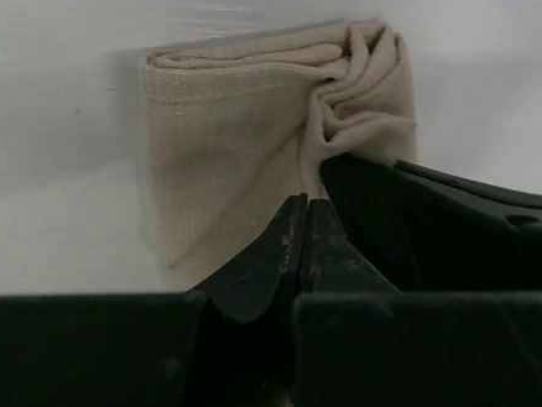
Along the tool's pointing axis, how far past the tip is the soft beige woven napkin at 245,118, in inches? 1.1 inches
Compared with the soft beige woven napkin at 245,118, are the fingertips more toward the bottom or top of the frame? bottom
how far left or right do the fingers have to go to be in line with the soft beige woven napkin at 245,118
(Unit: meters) left by 0.021 meters
